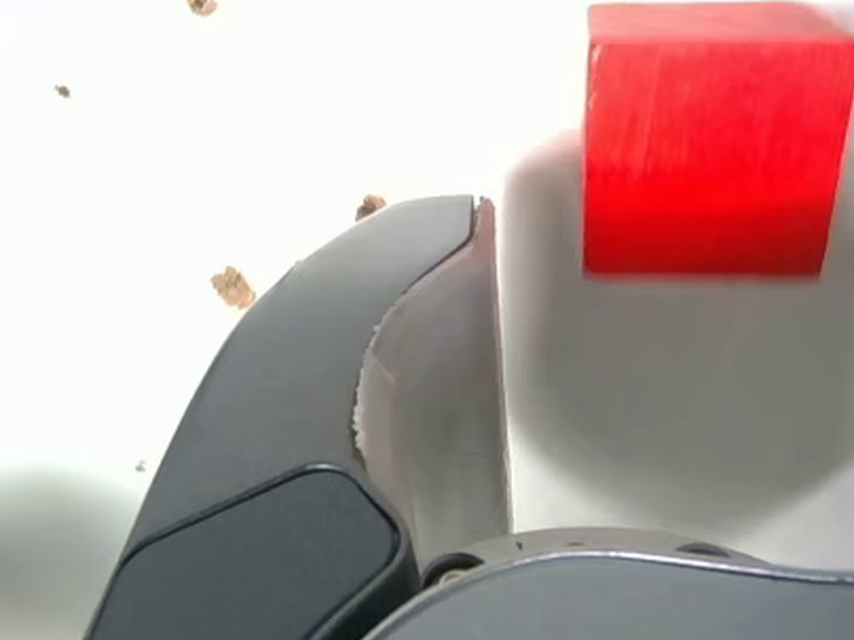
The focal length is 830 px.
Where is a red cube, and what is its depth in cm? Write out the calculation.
Position in the image: (717, 110)
Opposite edges: (719, 272), (723, 4)
Size in the image = √((723 − 719)² + (272 − 4)²) = 268 px
Actual size ≈ 4.8 cm
Distance from the camera = focal length × actual size ÷ size in the image = 830 × 4.8 ÷ 268 = 14.9 cm
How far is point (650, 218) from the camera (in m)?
0.145
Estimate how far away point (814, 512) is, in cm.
20.6
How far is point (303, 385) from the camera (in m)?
0.082
